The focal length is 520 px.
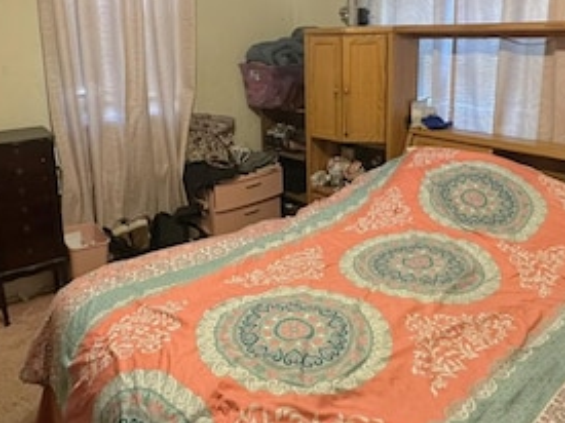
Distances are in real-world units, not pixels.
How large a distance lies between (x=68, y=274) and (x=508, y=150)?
2.38 m

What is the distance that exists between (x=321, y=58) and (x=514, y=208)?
138 centimetres

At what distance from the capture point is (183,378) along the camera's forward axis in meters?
1.29

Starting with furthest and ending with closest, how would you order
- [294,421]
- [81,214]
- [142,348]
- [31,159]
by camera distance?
[81,214] → [31,159] → [142,348] → [294,421]

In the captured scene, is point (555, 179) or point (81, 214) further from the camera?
point (81, 214)

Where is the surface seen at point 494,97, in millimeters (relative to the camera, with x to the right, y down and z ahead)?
(1065, -596, 2622)

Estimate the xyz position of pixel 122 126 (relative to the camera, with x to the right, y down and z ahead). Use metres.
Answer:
(-0.99, -0.54, 3.12)

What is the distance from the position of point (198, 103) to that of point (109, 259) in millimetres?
1162

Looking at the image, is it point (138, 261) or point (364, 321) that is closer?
point (364, 321)

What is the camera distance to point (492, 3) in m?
2.51

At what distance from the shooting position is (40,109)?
9.47ft

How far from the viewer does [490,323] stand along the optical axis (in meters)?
1.52

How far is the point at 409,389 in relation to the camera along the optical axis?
1.29 meters

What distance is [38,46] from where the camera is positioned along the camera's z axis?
9.09 feet

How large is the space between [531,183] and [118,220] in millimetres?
2339

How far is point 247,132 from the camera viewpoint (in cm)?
375

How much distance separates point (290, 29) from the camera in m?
3.71

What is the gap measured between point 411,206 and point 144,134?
1806mm

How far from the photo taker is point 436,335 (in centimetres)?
147

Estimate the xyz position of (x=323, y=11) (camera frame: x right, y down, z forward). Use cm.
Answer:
(28, -140, 344)

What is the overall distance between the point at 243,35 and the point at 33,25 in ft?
4.48

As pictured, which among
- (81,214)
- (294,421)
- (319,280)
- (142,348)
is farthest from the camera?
(81,214)

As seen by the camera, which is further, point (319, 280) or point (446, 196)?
point (446, 196)
